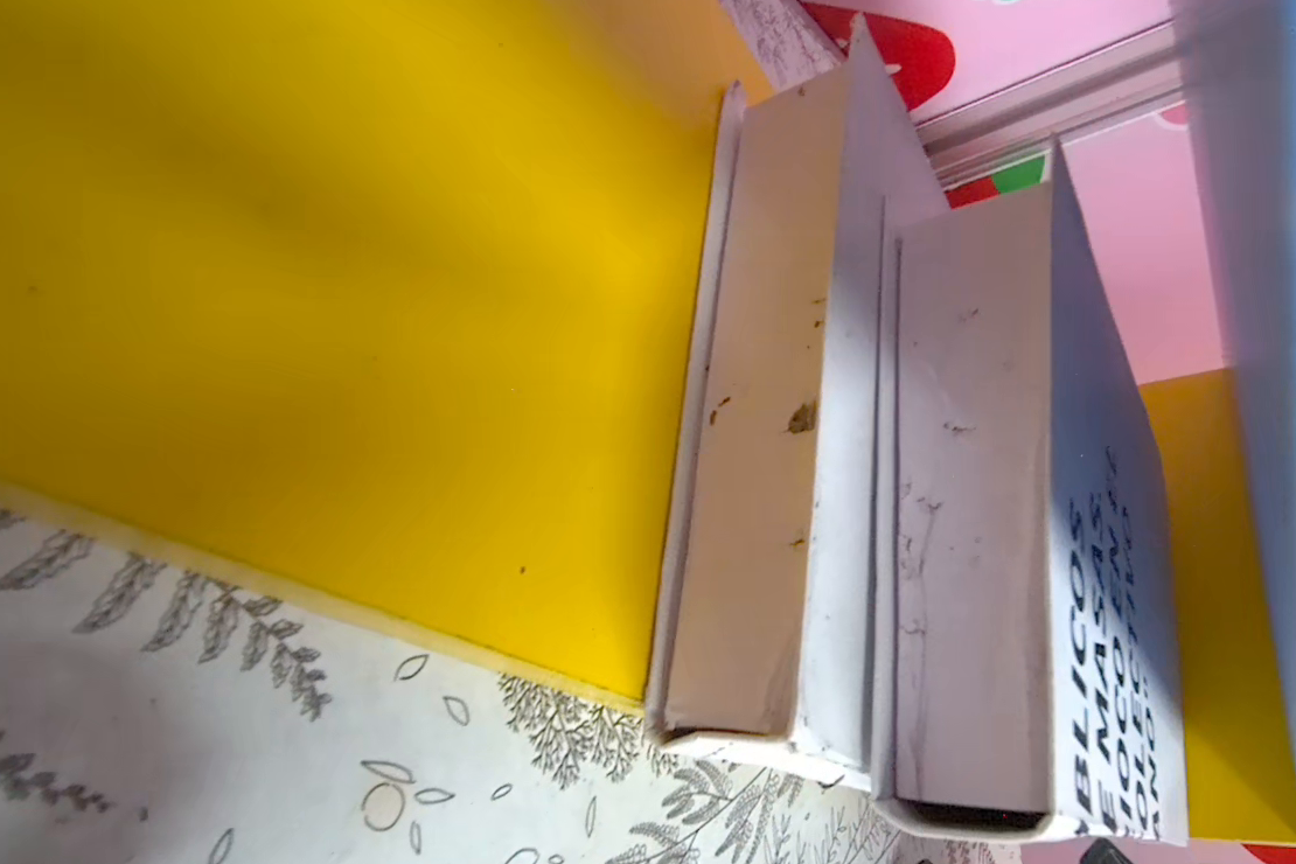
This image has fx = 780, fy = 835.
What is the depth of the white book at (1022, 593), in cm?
17.5
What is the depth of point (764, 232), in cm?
21.0
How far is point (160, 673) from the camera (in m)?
0.11
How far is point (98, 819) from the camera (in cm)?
9.9
